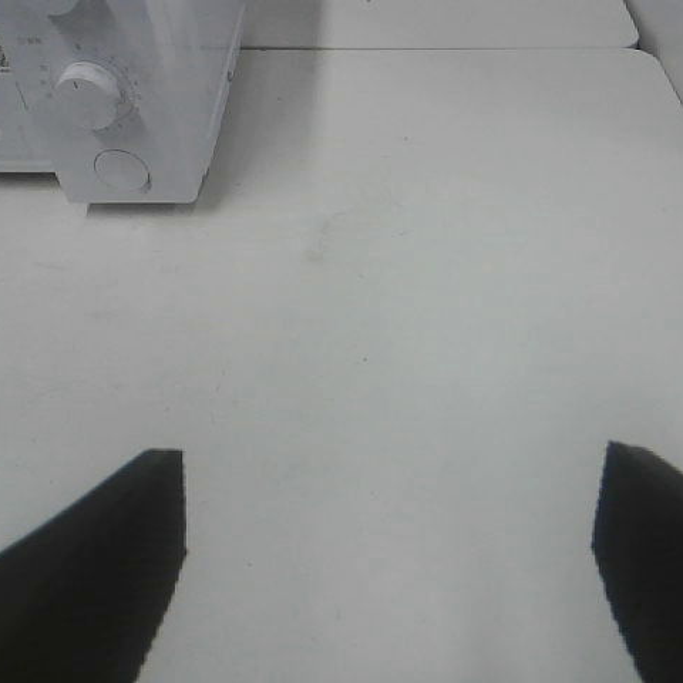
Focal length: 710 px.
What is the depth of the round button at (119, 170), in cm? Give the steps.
Real size ≈ 3.5 cm
Edge pixels: (96, 170), (147, 170)
Size in the image = 147 − 96 = 51 px
Depth = focal length × real size ÷ size in the image = 710 × 3.5 ÷ 51 = 48.7 cm
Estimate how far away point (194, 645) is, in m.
0.337
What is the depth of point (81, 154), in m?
0.480
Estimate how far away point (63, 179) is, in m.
0.497
